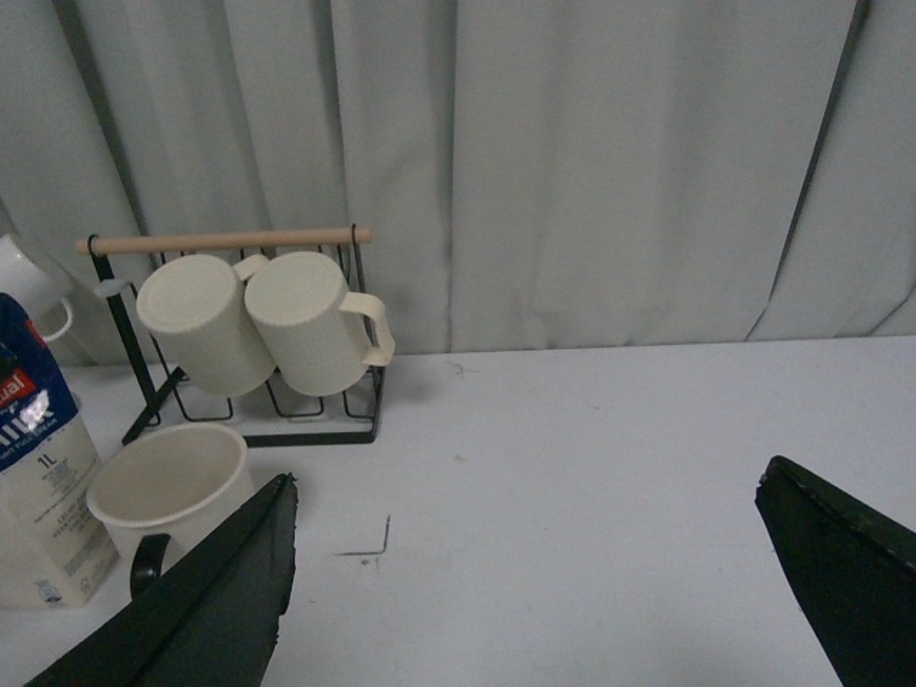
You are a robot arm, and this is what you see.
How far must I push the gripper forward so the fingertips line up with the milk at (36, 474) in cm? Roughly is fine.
I'd say 17 centimeters.
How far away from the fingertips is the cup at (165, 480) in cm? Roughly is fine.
About 38 centimeters from the cup at (165, 480).
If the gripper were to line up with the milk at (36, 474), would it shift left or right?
Going by the photo, left.
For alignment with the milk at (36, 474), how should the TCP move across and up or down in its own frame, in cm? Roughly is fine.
Go 26 centimeters to the left and 16 centimeters down.
